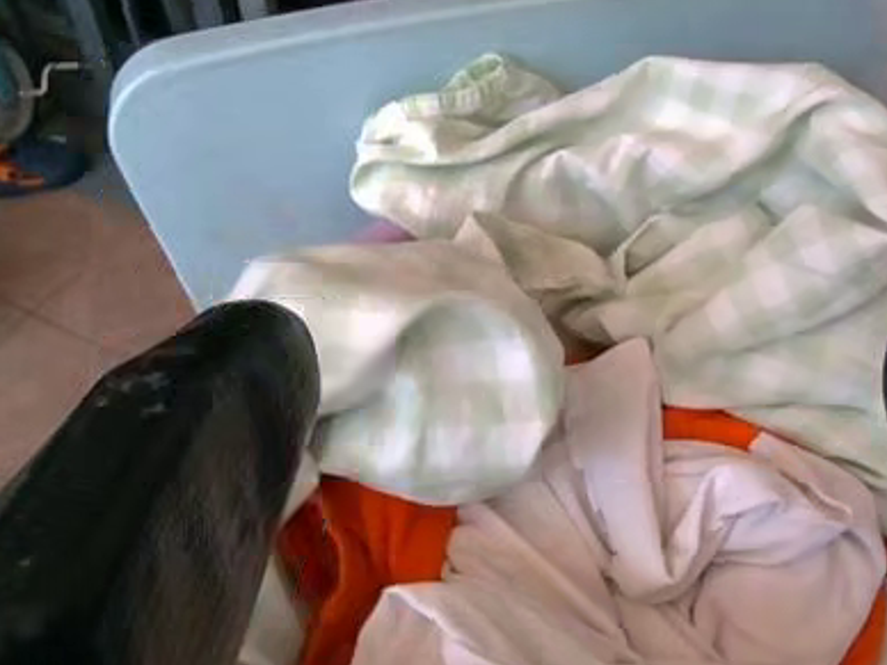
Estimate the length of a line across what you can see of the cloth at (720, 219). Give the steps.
Actual size ≈ 12.5 cm
Edges: (647, 337), (815, 67)
Apparent size = √((815 - 647)² + (337 - 67)²) = 318 px
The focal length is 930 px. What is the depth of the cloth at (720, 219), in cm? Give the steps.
Depth = focal length × actual size / apparent size = 930 × 12.5 / 318 = 36.6 cm
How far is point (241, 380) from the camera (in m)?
0.08
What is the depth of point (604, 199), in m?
0.39
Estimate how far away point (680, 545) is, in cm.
33.6
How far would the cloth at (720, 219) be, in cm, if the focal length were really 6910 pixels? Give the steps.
Depth = focal length × actual size / apparent size = 6910 × 12.5 / 318 = 271.6 cm
